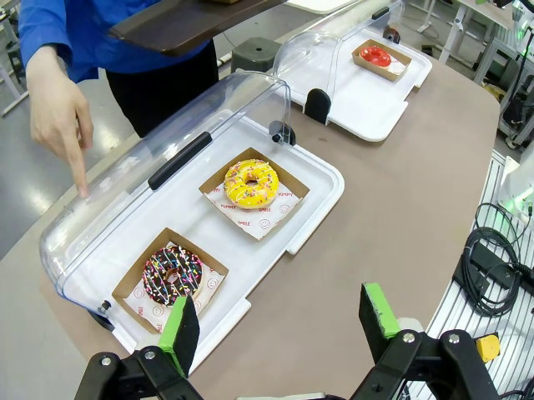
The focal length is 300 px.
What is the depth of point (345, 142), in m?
0.60
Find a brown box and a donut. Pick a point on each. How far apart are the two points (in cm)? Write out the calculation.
Brown box: at (403, 58), depth ≈ 74.1 cm
Donut: at (251, 181), depth ≈ 51.7 cm
Offset in the image plane ≈ 56.9 cm
Depth offset = 74.1 − 51.7 = 22.4 cm
Distance = √(offset in the image plane² + depth offset²) = √(56.9² + 22.4²) = 61.2 cm
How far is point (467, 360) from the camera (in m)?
0.07
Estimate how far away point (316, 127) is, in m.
0.62
